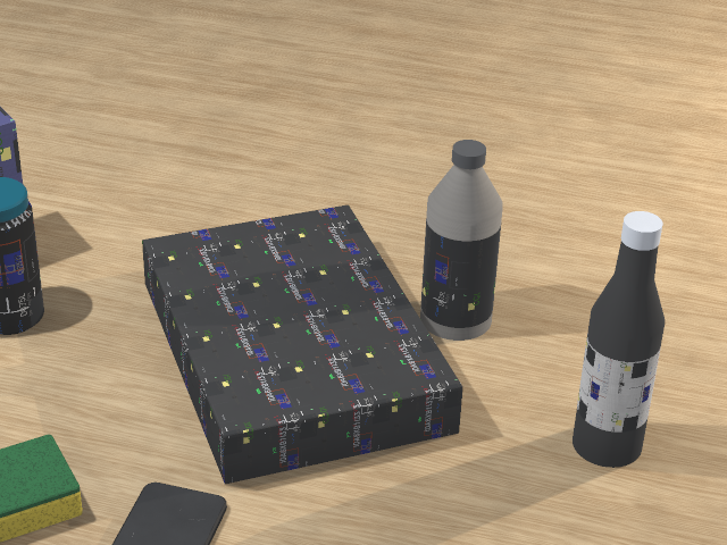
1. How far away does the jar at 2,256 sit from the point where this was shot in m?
1.35
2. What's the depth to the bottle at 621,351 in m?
1.21
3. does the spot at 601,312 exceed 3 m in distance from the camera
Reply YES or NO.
NO.
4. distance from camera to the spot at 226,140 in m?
1.71
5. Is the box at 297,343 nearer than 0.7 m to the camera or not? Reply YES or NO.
NO.
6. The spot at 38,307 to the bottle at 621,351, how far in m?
0.55
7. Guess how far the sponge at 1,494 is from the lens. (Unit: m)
1.19
